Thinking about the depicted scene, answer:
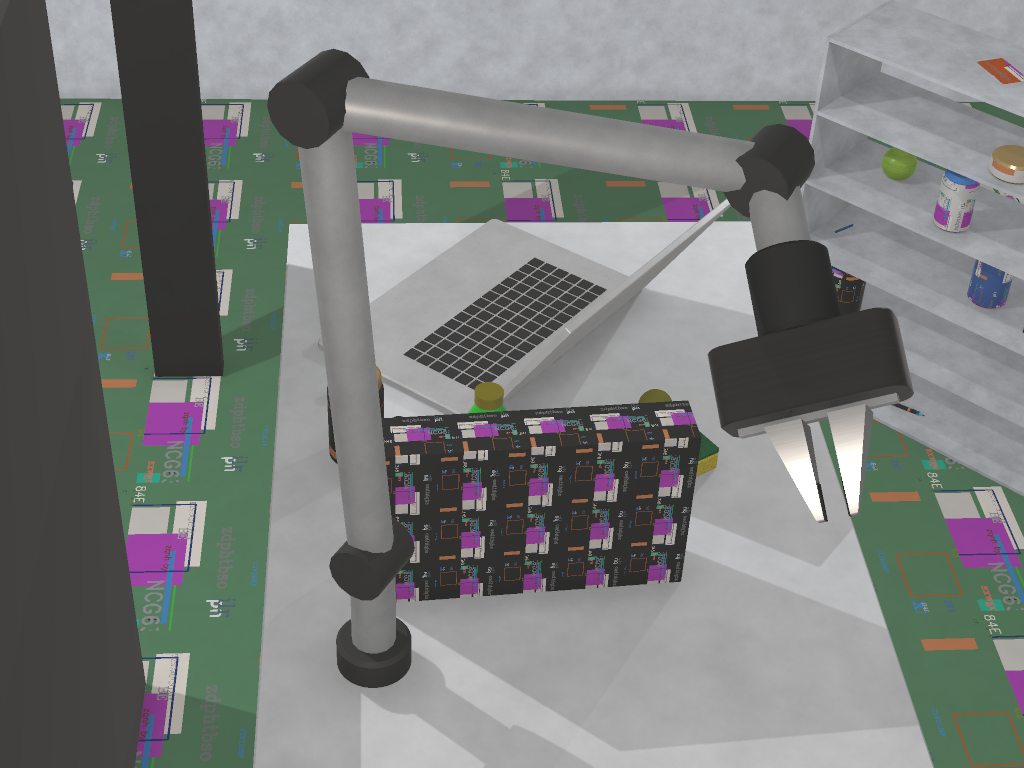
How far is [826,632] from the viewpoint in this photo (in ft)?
5.377

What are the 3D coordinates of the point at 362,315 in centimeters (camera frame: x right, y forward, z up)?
(-12.0, 132.9, 5.5)

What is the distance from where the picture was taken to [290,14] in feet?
13.572

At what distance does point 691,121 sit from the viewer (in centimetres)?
427.3

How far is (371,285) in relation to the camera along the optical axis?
2.076 meters

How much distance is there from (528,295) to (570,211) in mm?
1890

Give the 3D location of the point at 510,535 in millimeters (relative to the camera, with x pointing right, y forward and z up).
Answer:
(-1, 1612, -147)

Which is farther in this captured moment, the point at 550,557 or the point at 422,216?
the point at 422,216

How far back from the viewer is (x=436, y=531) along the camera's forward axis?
1.595 metres

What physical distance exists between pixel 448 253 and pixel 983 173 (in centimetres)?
124.7

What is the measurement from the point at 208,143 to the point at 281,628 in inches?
104.98

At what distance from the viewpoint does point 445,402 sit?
6.168 feet

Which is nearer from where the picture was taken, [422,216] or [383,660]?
[383,660]

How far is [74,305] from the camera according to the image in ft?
7.010

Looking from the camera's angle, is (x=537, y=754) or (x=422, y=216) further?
(x=422, y=216)

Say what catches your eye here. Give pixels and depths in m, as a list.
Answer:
- box (542, 498): 1.587 m

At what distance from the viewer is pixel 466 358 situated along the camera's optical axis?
1.944m

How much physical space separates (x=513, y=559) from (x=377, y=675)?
0.183 m
